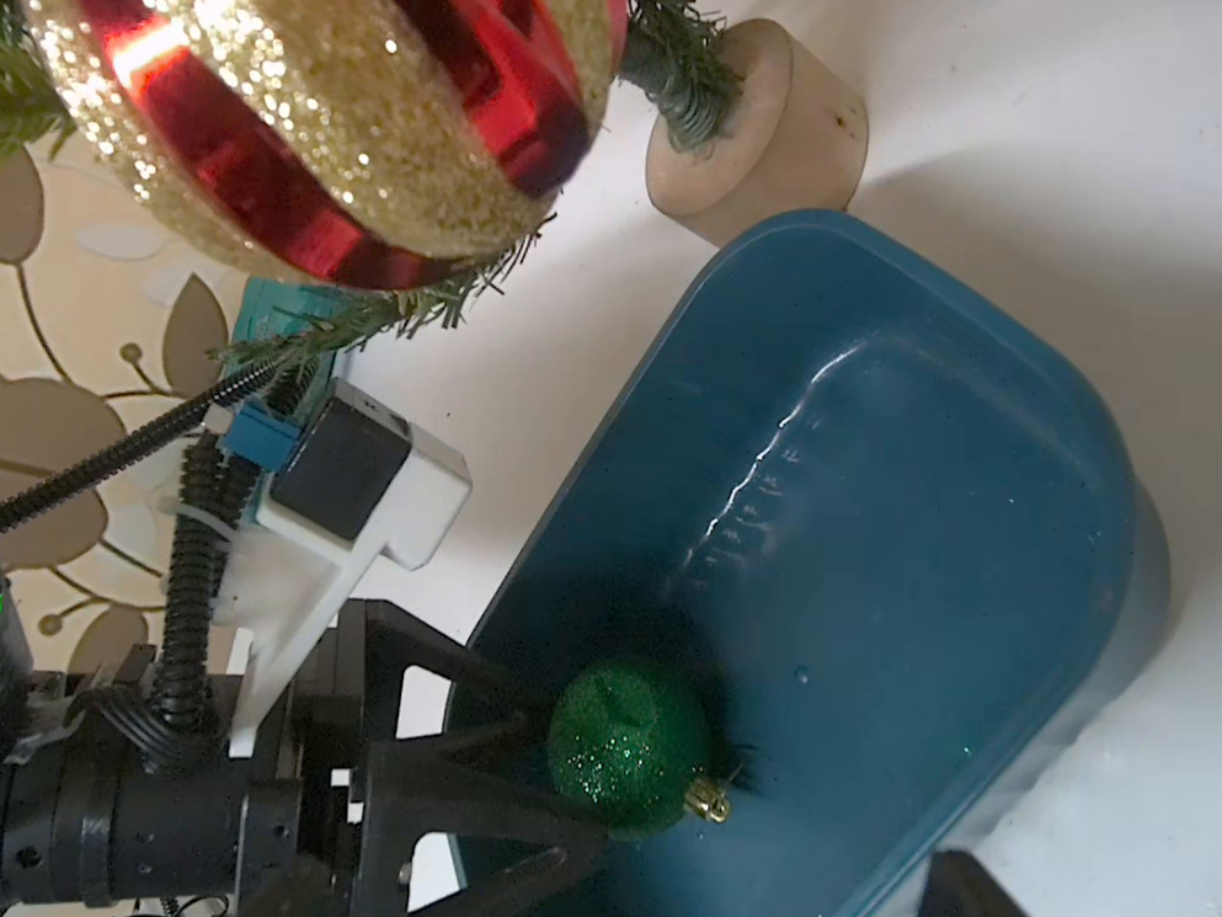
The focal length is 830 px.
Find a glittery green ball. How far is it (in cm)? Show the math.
Location: (633, 732)
Edge pixels: (556, 708), (691, 780)
Span in the image = √((691 − 556)² + (780 − 708)²) = 153 px
Actual span ≈ 5.3 cm
Depth = focal length × actual span / span in the image = 830 × 5.3 / 153 = 28.8 cm
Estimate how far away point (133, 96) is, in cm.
9.1
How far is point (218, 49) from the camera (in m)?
0.087
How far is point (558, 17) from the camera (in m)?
0.097
